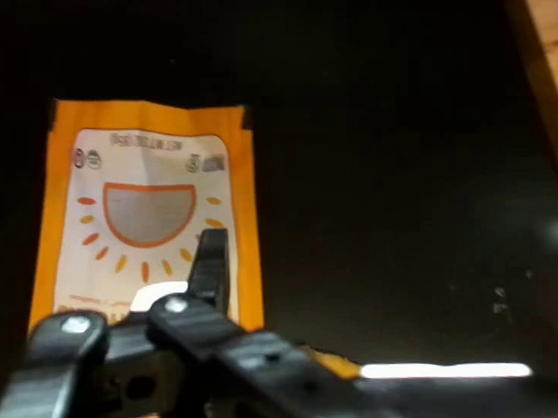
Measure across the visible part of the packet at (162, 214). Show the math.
Physical size ≈ 13.7 cm
Endpoints: (43, 213), (255, 216)
Apparent size = √((255 − 43)² + (216 − 213)²) = 212 px
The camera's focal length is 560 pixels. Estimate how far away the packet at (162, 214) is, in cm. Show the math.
Depth = focal length × physical size / apparent size = 560 × 13.7 / 212 = 36.2 cm
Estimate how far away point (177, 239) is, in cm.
36.7
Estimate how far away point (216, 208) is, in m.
0.373
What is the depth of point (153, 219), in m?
0.367
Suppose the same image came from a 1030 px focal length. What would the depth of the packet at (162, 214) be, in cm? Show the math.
Depth = focal length × physical size / apparent size = 1030 × 13.7 / 212 = 66.6 cm
